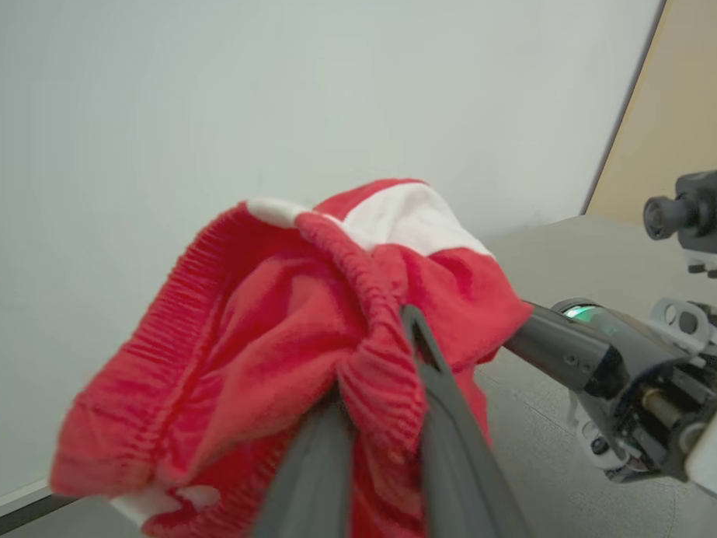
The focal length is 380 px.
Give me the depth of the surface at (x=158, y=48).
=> 44.6 centimetres
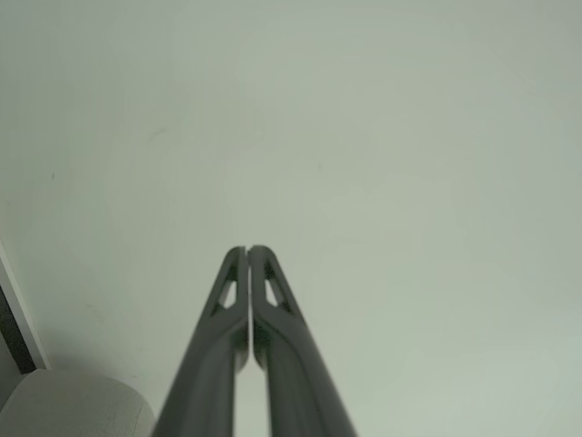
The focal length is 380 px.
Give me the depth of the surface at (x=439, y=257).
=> 69.5 centimetres
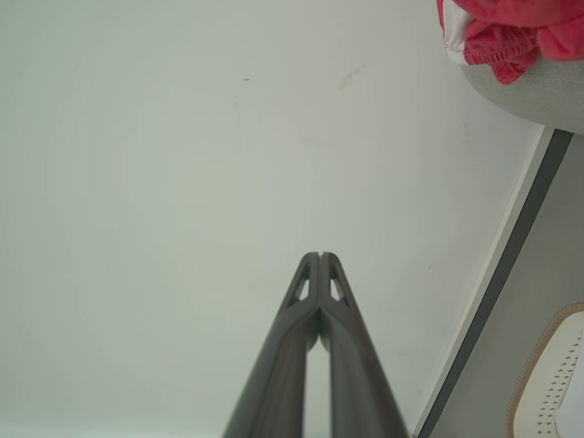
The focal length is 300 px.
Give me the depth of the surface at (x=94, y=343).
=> 75.4 centimetres
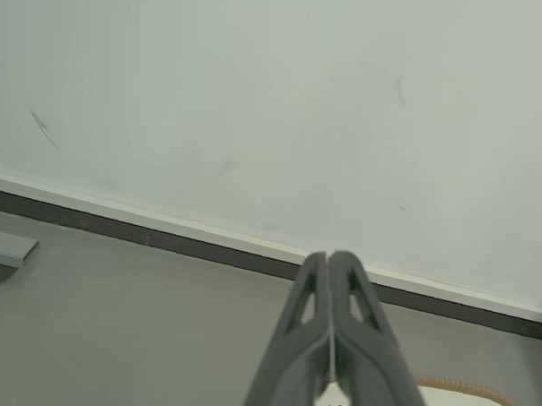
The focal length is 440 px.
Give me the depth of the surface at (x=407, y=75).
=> 55.6 centimetres
